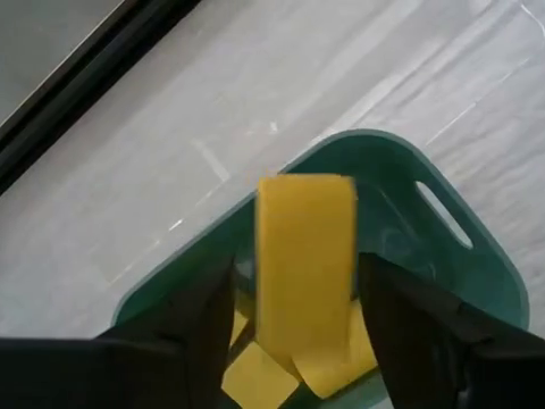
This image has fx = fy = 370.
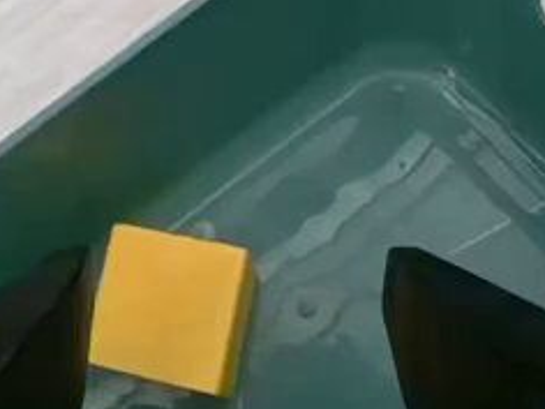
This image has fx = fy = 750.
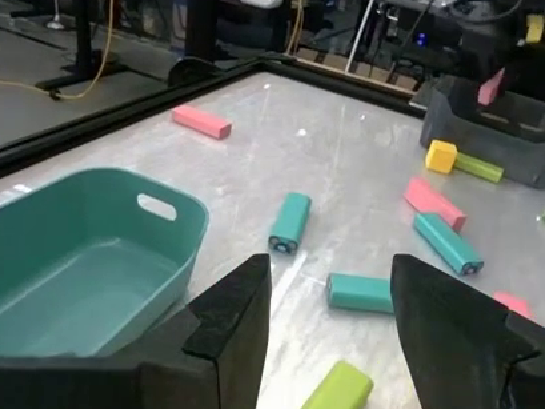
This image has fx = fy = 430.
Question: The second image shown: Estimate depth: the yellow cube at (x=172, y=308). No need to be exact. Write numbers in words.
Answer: Six inches

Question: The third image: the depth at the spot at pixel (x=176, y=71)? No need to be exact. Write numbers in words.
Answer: Twenty-six inches

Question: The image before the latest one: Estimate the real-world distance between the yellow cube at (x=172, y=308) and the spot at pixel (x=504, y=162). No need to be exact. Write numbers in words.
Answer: Four inches

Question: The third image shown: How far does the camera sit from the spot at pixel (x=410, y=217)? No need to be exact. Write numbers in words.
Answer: Seventeen inches

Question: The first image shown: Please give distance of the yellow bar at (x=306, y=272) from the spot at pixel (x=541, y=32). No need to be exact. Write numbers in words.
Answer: Seven inches

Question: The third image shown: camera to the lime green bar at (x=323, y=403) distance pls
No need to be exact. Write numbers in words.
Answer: Nine inches

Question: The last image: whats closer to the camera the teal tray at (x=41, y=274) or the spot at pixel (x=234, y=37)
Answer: The teal tray at (x=41, y=274)

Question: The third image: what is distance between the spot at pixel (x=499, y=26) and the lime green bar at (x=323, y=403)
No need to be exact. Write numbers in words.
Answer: Sixteen inches

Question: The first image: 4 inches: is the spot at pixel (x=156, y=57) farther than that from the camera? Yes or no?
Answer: Yes

